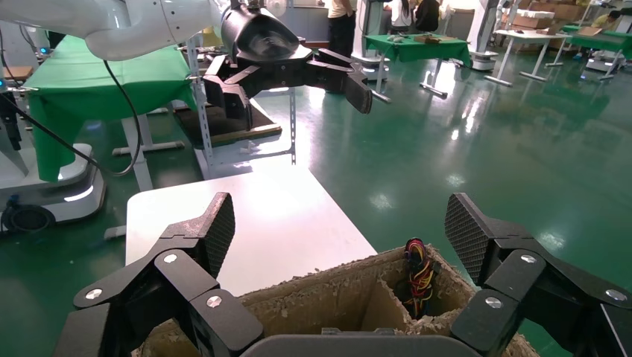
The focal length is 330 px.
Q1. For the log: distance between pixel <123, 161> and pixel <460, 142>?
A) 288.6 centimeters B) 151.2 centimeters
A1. A

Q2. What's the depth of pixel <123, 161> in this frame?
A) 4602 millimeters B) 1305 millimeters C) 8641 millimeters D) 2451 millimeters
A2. D

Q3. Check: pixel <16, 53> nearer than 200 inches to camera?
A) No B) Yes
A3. B

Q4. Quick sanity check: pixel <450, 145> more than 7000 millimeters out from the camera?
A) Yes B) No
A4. B

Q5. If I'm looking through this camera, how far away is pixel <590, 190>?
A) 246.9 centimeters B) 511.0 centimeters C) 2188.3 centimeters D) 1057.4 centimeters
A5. A

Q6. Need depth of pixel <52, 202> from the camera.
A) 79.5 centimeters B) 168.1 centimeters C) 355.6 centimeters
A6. B

